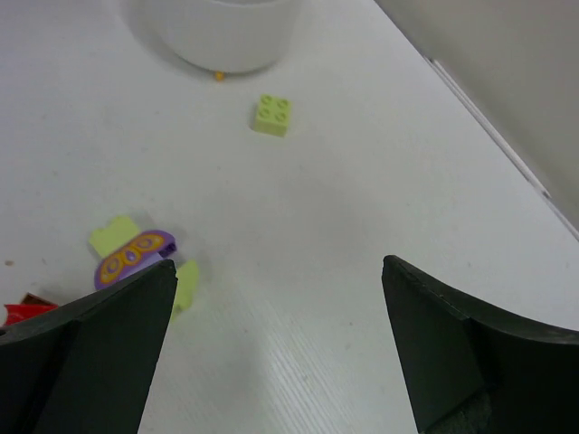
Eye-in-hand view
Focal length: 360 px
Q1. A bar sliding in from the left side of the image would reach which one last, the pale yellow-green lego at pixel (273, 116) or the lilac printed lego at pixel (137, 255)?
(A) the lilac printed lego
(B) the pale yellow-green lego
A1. (B) the pale yellow-green lego

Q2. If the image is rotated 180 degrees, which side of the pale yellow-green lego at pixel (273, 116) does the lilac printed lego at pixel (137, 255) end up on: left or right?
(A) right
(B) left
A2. (A) right

